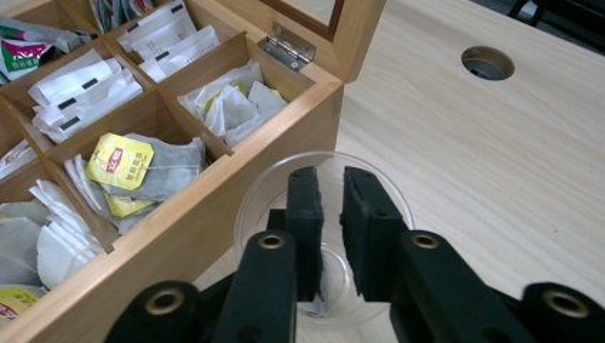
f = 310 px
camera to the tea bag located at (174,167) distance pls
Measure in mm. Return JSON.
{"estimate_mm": 173}

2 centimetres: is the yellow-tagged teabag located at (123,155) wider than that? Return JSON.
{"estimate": true}

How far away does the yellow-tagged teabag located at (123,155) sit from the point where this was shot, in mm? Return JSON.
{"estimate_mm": 174}

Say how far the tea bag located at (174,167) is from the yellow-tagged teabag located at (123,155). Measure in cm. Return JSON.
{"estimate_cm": 3}

